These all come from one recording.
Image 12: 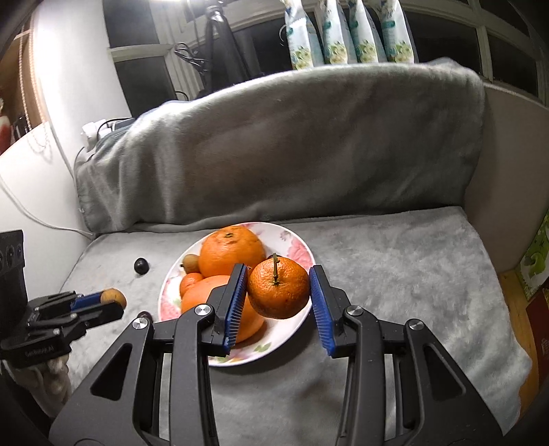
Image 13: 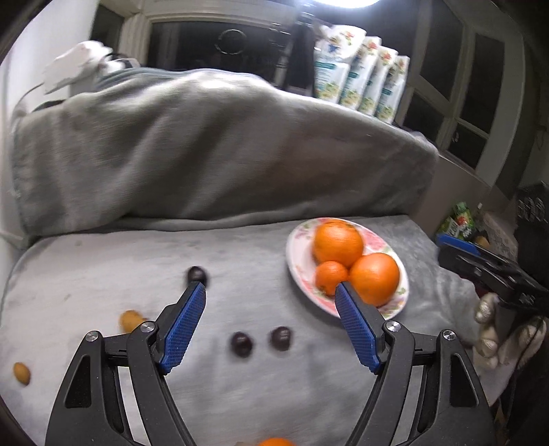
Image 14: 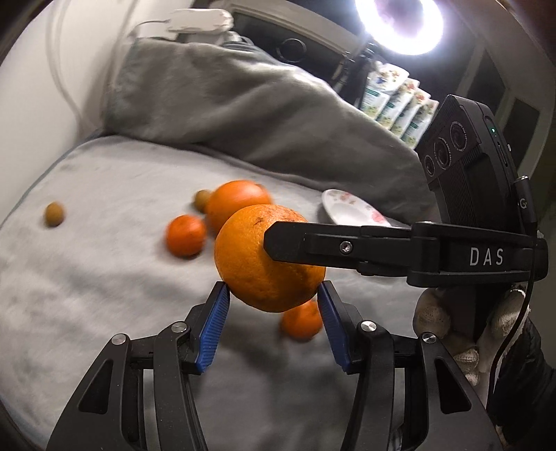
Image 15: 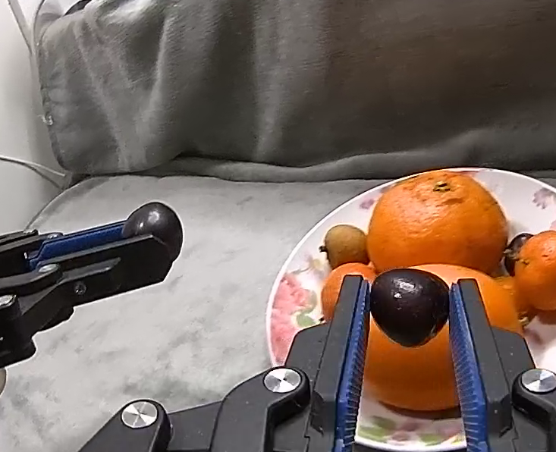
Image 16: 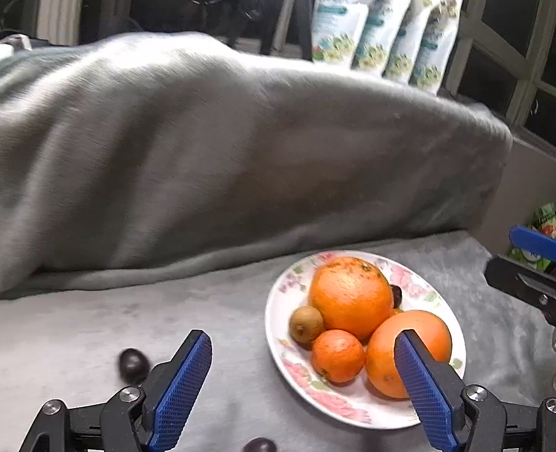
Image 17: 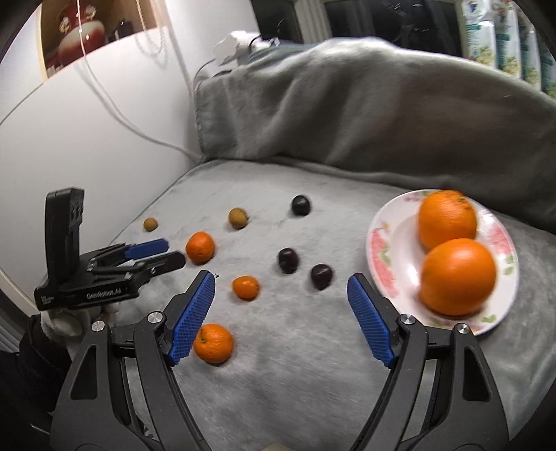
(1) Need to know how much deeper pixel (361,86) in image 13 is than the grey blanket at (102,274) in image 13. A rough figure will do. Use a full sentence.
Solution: The range offset of pixel (361,86) in image 13 beyond the grey blanket at (102,274) in image 13 is 20 centimetres.
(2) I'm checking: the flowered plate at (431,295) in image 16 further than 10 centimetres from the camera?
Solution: Yes.
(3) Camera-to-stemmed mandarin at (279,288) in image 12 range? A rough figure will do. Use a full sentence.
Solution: The camera's distance to the stemmed mandarin at (279,288) in image 12 comes out to 11 centimetres.
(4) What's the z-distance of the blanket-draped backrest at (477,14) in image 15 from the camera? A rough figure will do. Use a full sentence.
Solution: The camera sees the blanket-draped backrest at (477,14) in image 15 at a depth of 24 centimetres.
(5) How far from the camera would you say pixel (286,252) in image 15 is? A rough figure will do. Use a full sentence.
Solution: The estimated depth of pixel (286,252) in image 15 from the camera is 33 centimetres.
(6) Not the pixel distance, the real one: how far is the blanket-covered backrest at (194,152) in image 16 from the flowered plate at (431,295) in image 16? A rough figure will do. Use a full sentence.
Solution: Measured point to point, the blanket-covered backrest at (194,152) in image 16 and the flowered plate at (431,295) in image 16 are 26 centimetres apart.
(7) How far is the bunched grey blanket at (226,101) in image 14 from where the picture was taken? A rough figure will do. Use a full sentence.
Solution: From the look of it, the bunched grey blanket at (226,101) in image 14 is 30 centimetres from the camera.
